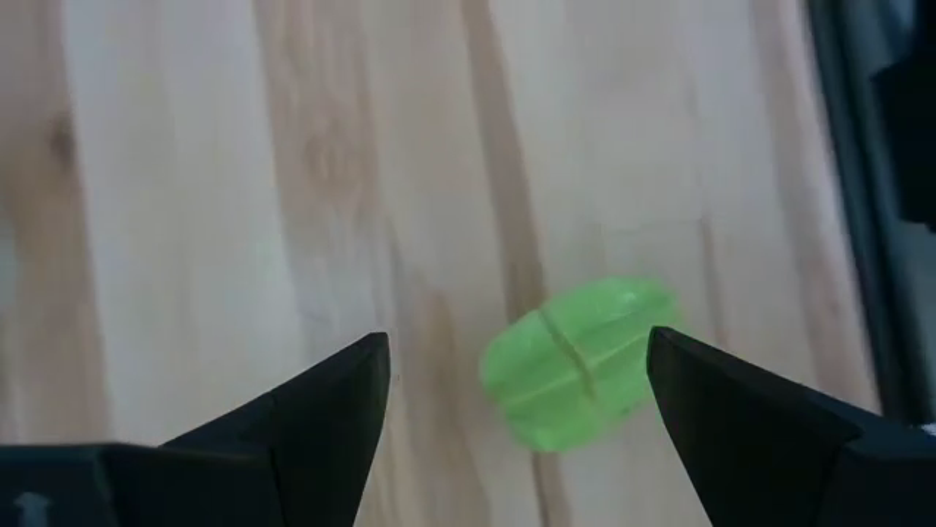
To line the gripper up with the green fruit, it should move 2.1 cm to the right and 3.2 cm down.
